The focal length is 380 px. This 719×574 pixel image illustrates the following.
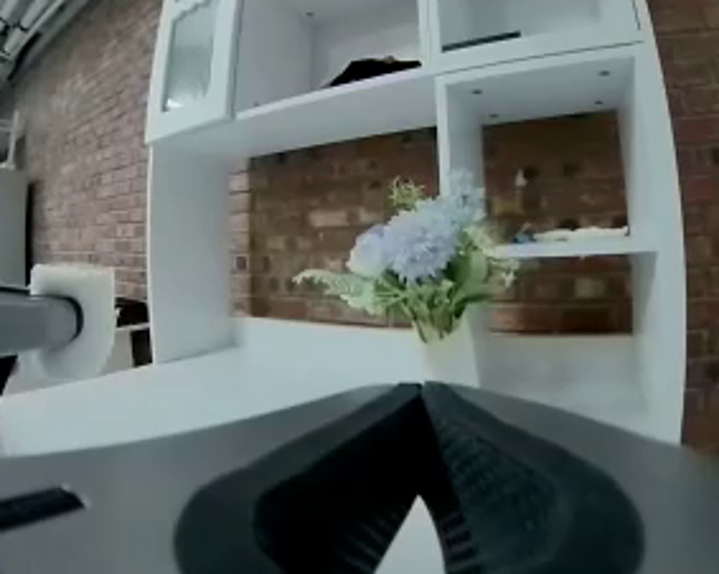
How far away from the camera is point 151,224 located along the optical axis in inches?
32.34

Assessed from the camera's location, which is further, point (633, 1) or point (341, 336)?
point (341, 336)

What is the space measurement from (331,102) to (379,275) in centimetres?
38.6

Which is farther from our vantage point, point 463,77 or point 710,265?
point 710,265

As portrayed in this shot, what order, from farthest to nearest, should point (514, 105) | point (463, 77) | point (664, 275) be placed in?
point (514, 105) → point (463, 77) → point (664, 275)

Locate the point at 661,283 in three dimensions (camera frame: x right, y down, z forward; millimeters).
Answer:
(341, 11, 363)

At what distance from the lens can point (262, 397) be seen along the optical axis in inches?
27.43

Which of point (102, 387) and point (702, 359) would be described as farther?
point (102, 387)

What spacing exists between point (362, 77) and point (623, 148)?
0.44m

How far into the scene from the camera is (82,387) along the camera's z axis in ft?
2.31

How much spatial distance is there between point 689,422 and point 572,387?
30.1 cm

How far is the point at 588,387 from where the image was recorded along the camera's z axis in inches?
22.03

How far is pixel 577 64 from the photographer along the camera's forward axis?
0.37 m

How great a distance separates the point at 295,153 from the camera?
3.155 ft

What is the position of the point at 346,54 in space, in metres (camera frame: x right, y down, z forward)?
(-0.043, -0.530, 0.782)

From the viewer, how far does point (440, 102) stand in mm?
463

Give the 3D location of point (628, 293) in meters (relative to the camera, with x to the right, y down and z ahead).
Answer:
(0.487, 0.032, 0.610)

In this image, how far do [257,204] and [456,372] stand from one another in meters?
0.85

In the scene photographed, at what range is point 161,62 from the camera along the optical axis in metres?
0.75

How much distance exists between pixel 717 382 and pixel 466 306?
0.63 meters

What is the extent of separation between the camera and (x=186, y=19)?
71.1cm

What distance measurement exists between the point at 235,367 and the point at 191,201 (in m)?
0.40

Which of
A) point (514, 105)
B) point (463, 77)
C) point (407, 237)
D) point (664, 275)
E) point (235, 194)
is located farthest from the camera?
point (235, 194)
